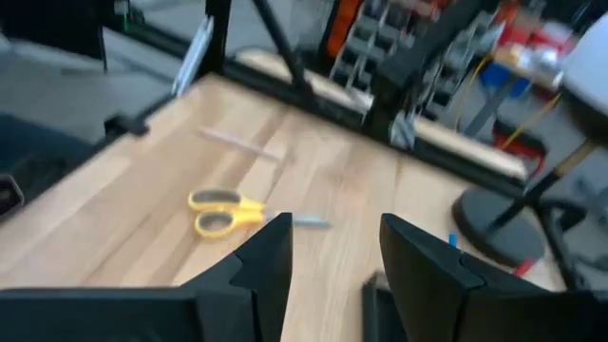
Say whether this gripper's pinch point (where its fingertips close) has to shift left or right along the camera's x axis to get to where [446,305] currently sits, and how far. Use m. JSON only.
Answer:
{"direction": "right", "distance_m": 0.019}

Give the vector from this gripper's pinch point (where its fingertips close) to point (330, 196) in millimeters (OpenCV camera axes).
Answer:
(29, 19, 372)

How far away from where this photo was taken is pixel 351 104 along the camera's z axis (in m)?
0.684

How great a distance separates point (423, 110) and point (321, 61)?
0.972 meters

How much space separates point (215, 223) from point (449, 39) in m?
0.493

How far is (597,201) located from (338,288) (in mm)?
3187

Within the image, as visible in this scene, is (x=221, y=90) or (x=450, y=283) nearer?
(x=450, y=283)

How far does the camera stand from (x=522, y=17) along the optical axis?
206.3cm

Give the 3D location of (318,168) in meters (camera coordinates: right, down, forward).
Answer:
(0.023, -0.006, 0.521)

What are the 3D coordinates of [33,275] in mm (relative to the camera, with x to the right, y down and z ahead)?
(-259, 99, 290)

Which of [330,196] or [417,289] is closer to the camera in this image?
[417,289]

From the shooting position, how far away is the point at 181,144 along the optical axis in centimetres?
46.8

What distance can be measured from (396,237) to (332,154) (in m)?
0.475

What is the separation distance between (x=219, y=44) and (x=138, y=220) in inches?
15.19

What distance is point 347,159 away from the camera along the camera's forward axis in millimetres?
563

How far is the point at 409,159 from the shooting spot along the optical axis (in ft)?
2.051

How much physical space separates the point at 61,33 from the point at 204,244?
7.075 ft

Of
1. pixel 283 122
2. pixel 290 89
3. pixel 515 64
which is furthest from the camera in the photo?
pixel 515 64

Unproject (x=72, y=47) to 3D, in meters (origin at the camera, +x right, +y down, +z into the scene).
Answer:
(-1.422, -0.761, 1.857)

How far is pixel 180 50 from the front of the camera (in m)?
0.637

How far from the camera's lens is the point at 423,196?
55.1 cm

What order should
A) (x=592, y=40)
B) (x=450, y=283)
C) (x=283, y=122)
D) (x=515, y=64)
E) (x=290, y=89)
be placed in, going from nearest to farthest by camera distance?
(x=450, y=283), (x=592, y=40), (x=283, y=122), (x=290, y=89), (x=515, y=64)

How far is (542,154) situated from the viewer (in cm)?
222.7

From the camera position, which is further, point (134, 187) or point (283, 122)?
point (283, 122)

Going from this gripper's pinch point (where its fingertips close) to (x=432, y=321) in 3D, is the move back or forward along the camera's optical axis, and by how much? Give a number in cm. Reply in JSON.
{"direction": "back", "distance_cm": 3.9}

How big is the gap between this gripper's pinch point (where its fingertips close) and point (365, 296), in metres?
0.297

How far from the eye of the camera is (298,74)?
0.585 metres
